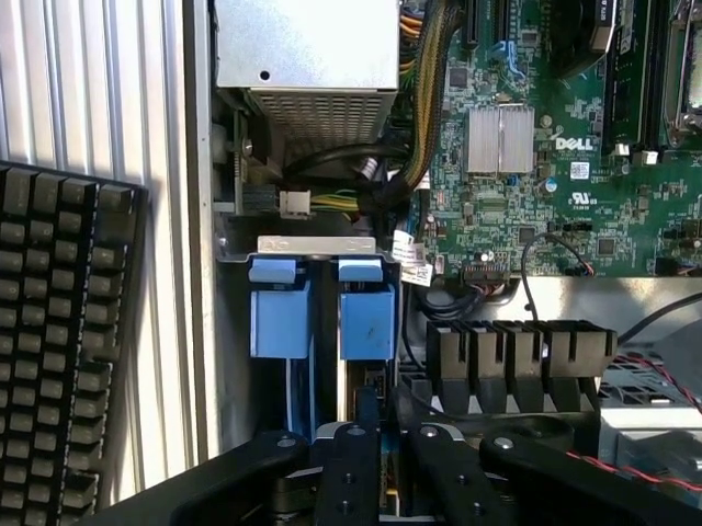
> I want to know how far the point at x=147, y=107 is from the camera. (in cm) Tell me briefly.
It's roughly 31.1 cm from the lens.
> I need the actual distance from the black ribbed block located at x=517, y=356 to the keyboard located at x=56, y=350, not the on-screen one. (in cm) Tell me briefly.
Estimated: 29.9 cm.
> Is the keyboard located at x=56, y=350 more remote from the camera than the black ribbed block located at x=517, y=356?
Yes
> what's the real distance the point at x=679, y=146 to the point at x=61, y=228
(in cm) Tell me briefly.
About 42.5 cm, straight-line.
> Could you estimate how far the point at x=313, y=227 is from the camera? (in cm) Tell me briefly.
That's 23.0 cm.
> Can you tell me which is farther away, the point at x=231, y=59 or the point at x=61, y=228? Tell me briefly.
The point at x=61, y=228, by depth.
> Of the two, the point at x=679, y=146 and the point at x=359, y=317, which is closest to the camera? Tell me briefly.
That would be the point at x=359, y=317.
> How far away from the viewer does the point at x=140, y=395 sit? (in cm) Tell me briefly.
33.6 cm, roughly.
